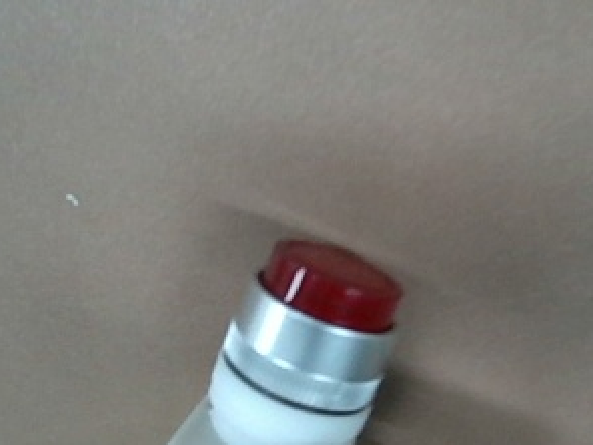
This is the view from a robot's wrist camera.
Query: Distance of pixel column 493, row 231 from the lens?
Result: 14.4 cm
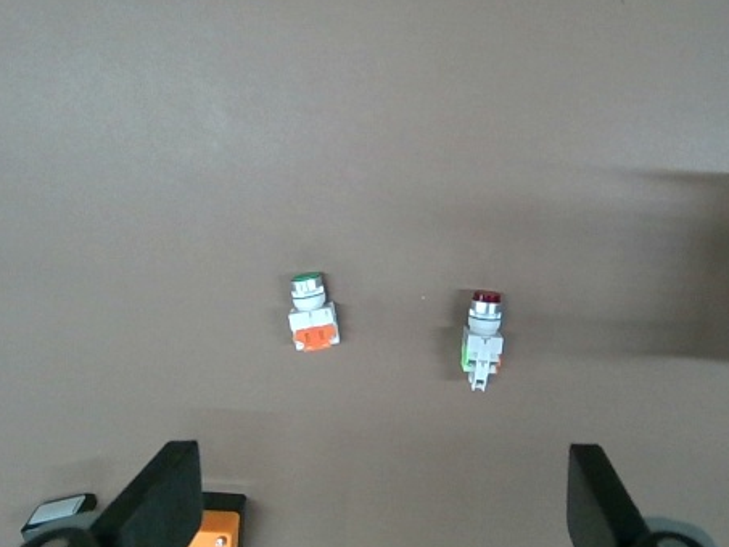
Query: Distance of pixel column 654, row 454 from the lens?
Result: 58.4 cm
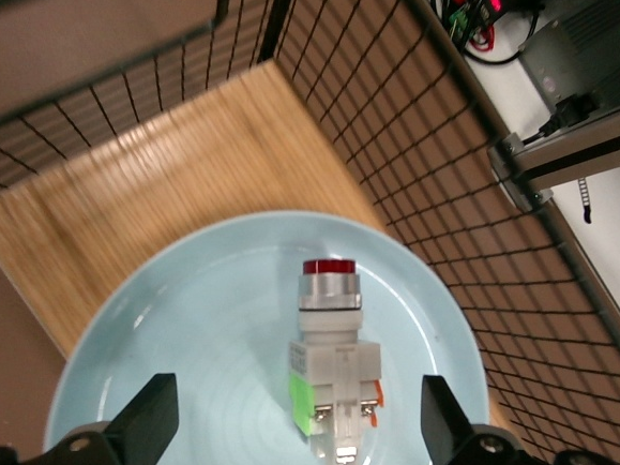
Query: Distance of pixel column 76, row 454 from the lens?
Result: 10.2 cm
